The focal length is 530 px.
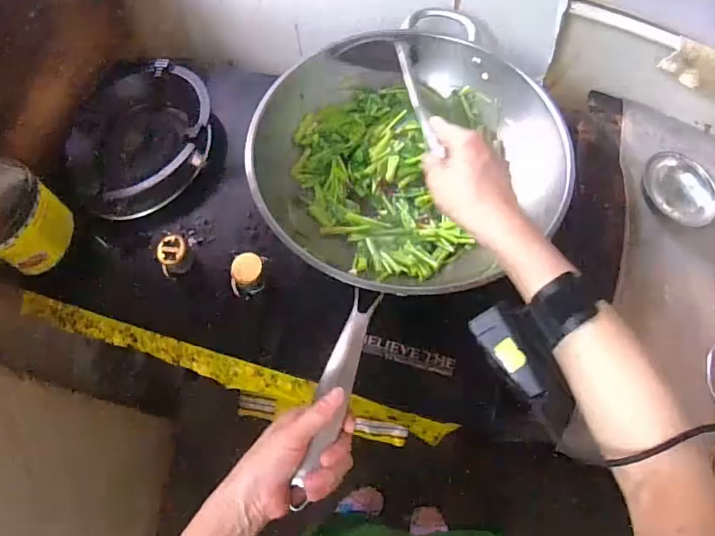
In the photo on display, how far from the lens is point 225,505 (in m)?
0.366

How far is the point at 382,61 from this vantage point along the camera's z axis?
2.075 ft

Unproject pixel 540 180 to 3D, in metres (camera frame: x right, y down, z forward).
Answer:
(0.206, -0.104, 0.568)

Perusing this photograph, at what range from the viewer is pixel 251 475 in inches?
15.04

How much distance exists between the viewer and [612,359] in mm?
310

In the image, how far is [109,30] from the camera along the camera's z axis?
0.721 metres

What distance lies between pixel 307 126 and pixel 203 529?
1.505 feet

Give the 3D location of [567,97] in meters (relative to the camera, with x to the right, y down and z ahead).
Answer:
(0.316, -0.268, 0.730)

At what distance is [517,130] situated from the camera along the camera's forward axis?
0.589 meters

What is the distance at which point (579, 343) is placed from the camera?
31.8 cm

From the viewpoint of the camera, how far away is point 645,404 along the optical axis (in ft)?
0.996

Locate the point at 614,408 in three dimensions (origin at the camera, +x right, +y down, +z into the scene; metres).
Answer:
(0.169, 0.086, 0.306)

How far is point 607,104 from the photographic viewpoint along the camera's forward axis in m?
0.704
